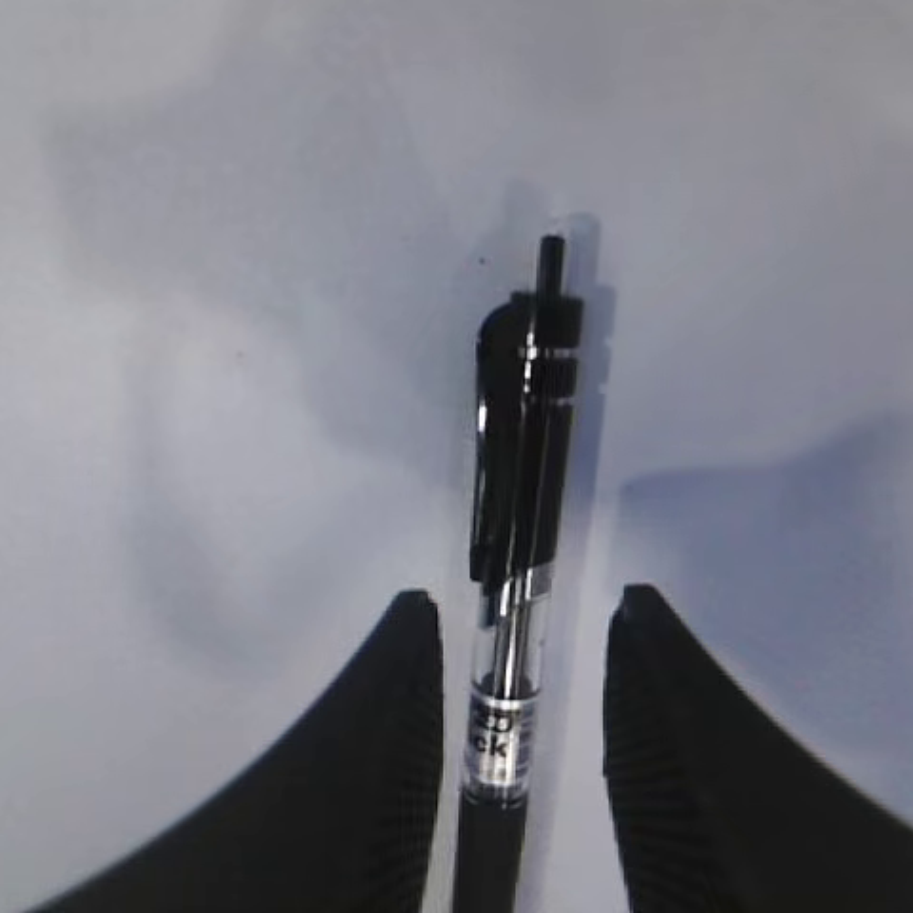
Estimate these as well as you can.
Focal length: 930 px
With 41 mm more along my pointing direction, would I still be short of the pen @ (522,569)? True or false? False
